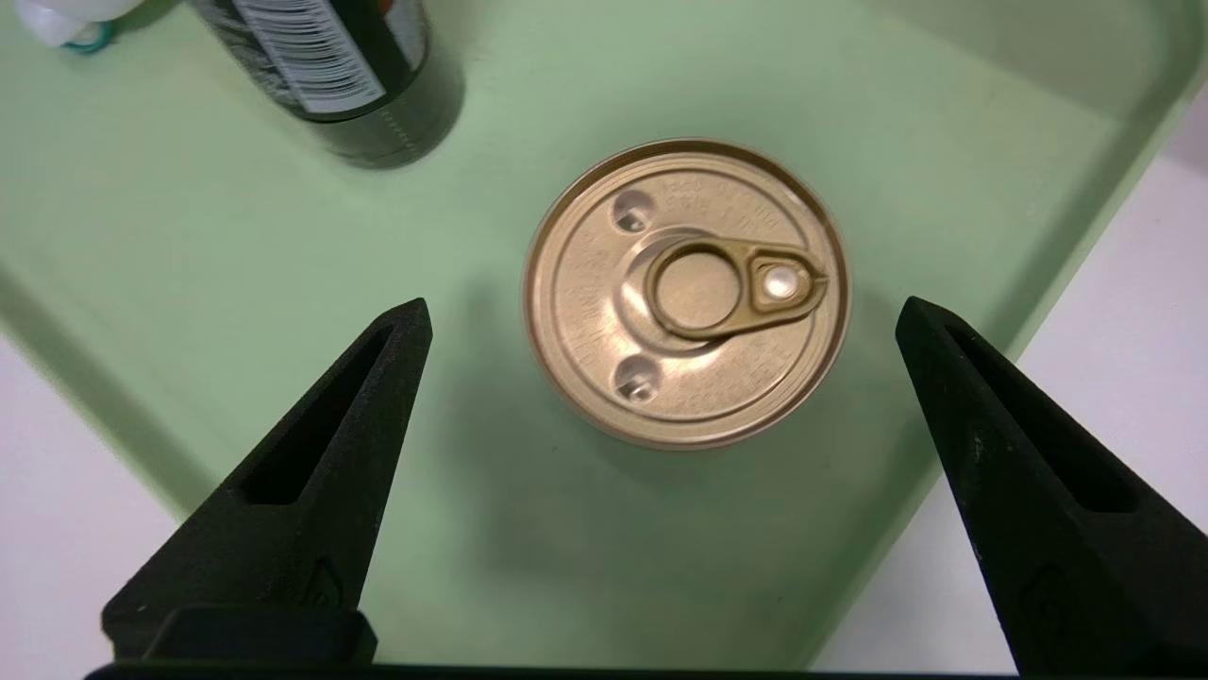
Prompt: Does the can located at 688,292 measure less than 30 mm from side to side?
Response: no

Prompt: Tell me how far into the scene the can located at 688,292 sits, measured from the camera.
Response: ~4.9 in

